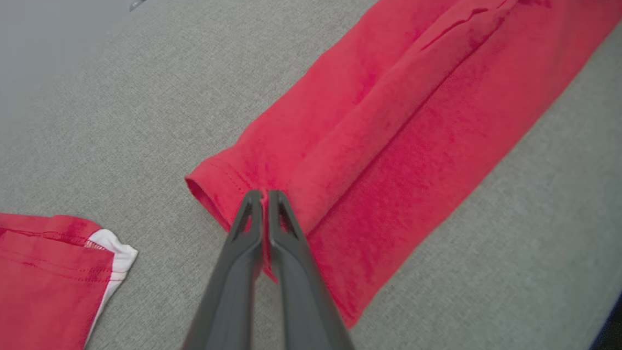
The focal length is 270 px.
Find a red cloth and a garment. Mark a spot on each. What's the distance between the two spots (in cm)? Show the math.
Red cloth: at (383, 137), depth ≈ 15.0 cm
Garment: at (11, 304), depth ≈ 15.1 cm
Difference across the image ≈ 23.8 cm
Depth difference = 15.1 - 15.0 = 0.1 cm
Total distance = √(difference across the image² + depth difference²) = √(23.8² + 0.1²) = 23.8 cm
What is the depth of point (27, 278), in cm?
15.4
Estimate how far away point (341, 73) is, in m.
0.178
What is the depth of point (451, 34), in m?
0.161
